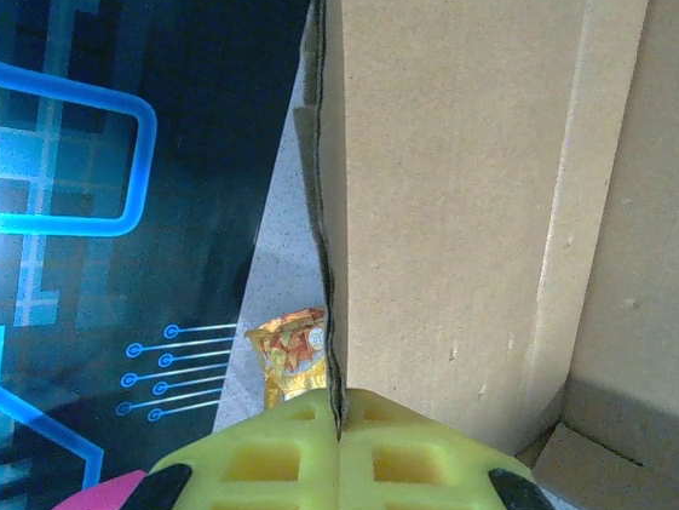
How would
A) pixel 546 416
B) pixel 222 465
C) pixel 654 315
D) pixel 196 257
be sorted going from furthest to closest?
pixel 196 257, pixel 546 416, pixel 654 315, pixel 222 465

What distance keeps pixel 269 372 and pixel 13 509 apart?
291 millimetres

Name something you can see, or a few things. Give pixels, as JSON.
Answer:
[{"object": "paper box", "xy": [454, 196]}]

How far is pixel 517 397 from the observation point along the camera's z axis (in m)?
0.27

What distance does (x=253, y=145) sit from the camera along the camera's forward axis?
50.7 cm

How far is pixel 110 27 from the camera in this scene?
0.38 m

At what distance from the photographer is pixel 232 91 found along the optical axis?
469 millimetres

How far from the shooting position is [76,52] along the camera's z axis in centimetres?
36.8

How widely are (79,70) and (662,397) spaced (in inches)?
18.48

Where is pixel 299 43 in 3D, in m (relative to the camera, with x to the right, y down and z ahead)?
(-0.043, -0.227, 0.497)

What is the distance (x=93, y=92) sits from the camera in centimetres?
38.6

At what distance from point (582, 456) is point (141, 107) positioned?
1.423 ft

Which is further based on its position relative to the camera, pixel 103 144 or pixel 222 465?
pixel 103 144

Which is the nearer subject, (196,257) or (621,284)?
(621,284)

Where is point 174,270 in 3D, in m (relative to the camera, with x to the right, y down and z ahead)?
(-0.176, 0.017, 0.500)

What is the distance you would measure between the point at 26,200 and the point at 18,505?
323 mm

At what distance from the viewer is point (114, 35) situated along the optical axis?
0.38m

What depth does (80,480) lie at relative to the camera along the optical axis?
0.52 metres
